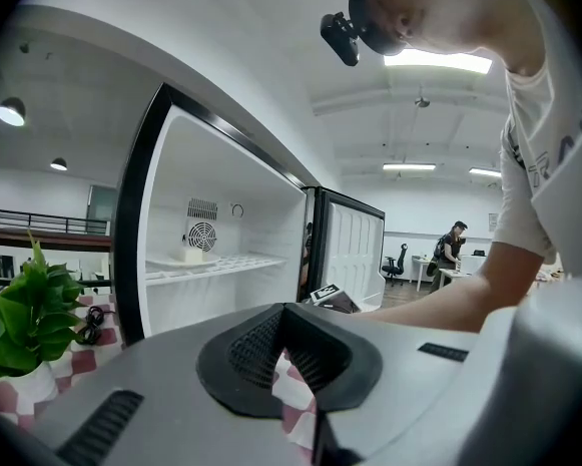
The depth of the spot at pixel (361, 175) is 438 centimeters.
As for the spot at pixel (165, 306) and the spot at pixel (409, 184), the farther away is the spot at pixel (409, 184).
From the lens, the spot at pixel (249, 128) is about 133 centimeters away.
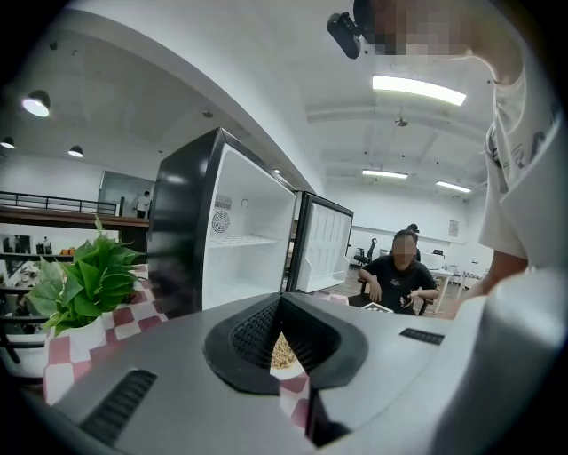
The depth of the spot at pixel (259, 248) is 59 centimeters.
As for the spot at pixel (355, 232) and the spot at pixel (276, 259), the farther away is the spot at pixel (355, 232).
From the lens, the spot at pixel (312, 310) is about 8 centimeters away.
